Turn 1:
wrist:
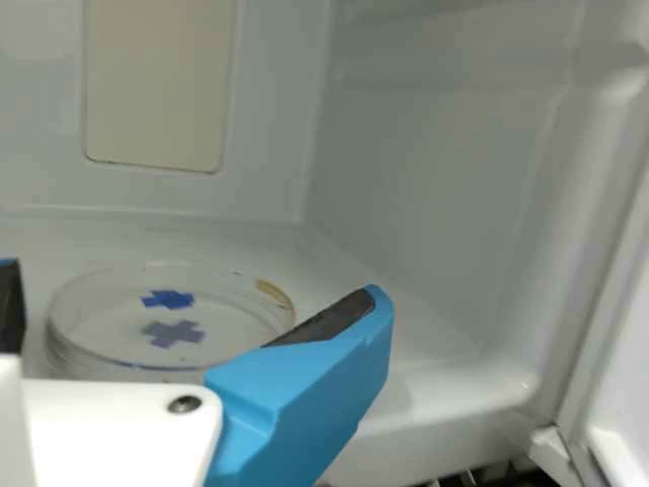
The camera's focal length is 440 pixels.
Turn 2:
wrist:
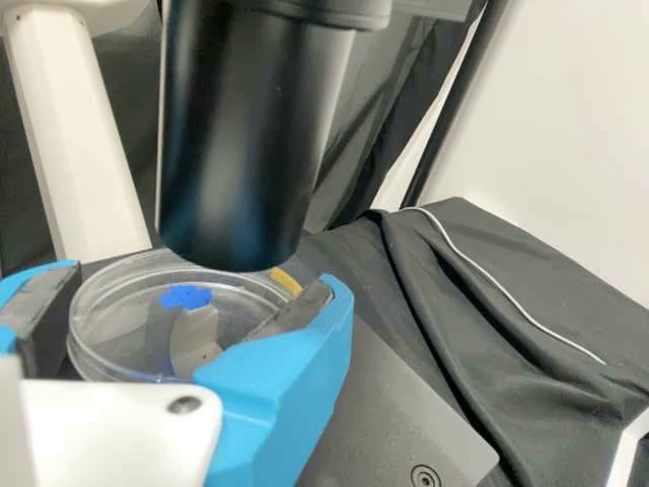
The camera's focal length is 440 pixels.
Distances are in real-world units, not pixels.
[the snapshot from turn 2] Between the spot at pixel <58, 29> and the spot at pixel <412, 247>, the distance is 51.7 cm.
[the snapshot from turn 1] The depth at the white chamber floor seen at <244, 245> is 34.9 cm.
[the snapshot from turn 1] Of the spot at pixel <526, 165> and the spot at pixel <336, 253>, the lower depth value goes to the spot at pixel <526, 165>.
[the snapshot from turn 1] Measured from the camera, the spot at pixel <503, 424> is 19.9 cm away.
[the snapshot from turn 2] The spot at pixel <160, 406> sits 6.5 cm from the camera.
